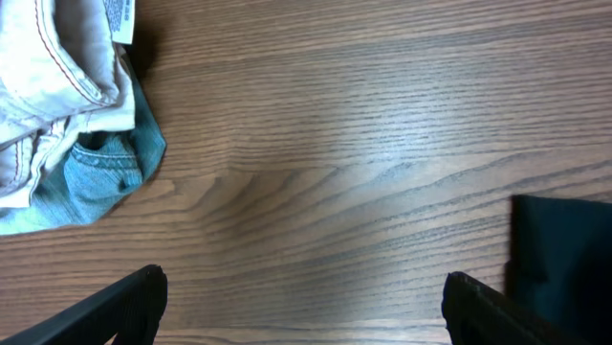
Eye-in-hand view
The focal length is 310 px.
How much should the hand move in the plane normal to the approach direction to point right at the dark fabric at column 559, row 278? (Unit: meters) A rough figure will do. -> The in-plane displacement from the gripper axis to the dark fabric at column 559, row 278 amounts to 0.18 m to the right and 0.09 m down.
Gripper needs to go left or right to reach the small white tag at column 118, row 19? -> My answer: left.
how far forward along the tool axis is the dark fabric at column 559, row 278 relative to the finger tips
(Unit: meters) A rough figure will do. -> 0.10 m along the approach axis.
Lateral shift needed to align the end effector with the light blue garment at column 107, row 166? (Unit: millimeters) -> 128 mm to the left.
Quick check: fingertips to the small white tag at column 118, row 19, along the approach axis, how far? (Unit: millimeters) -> It's 138 mm.
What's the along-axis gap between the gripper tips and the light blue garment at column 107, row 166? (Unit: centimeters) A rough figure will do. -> 11 cm in the pointing direction.
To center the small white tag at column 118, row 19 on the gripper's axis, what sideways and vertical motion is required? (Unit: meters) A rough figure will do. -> Go 0.11 m to the left and 0.07 m up.
